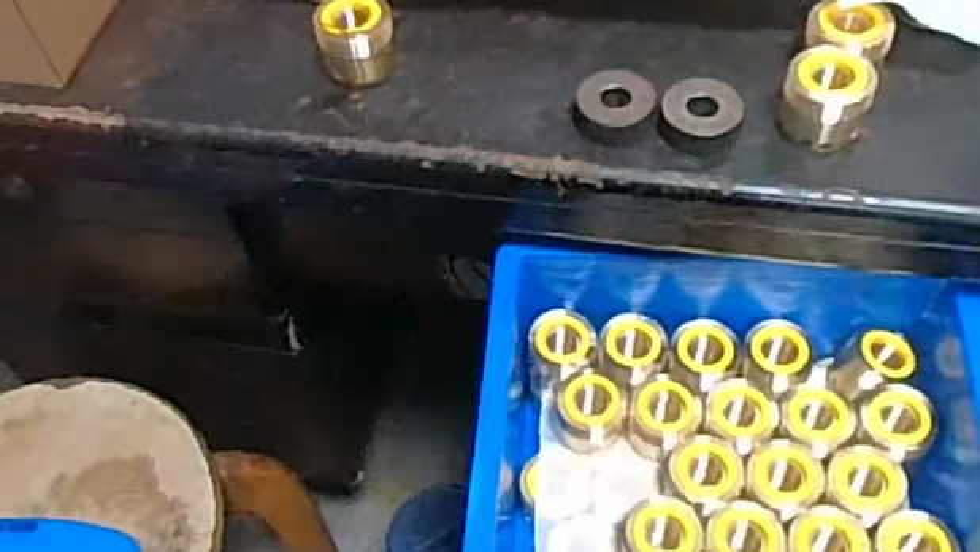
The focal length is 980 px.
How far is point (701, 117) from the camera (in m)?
0.493
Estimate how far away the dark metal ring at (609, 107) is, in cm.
50.8
